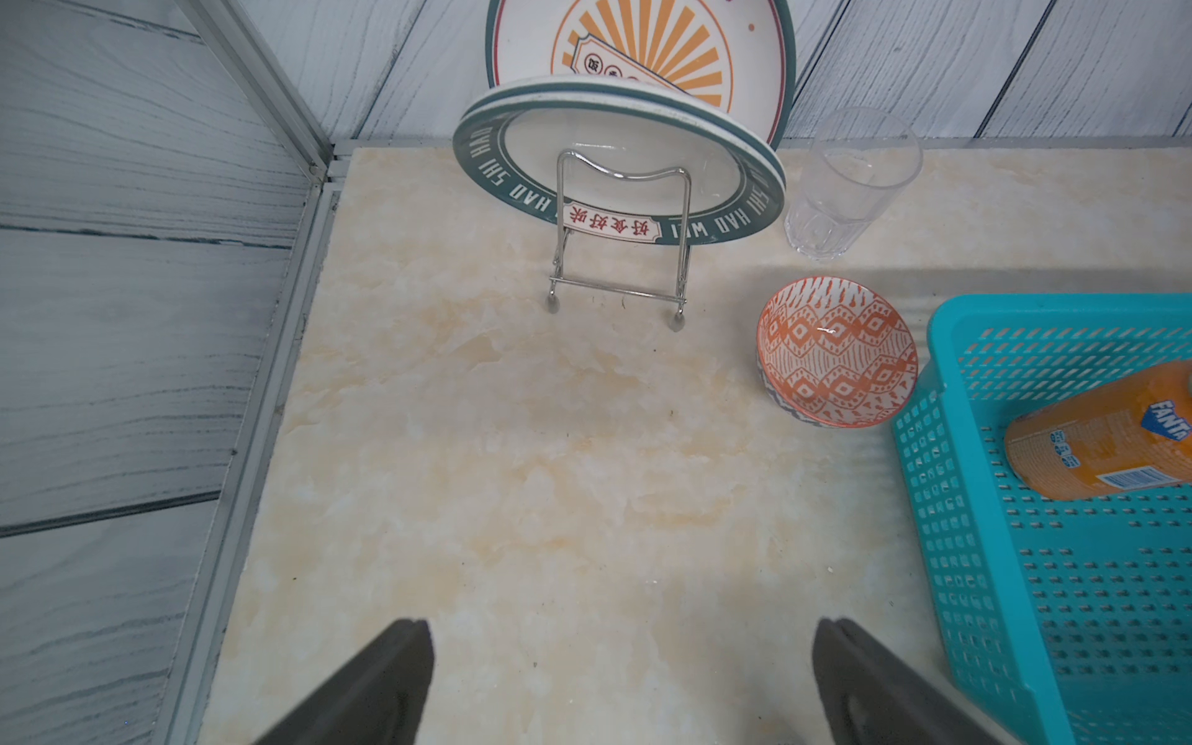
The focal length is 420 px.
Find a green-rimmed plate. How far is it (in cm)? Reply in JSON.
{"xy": [714, 50], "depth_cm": 25.6}
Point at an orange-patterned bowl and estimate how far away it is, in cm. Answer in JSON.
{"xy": [838, 358], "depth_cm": 34.5}
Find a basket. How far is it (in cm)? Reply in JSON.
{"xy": [1061, 583], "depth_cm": 29.8}
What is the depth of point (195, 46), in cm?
34.5
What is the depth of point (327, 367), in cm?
34.9
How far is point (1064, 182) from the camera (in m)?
0.433
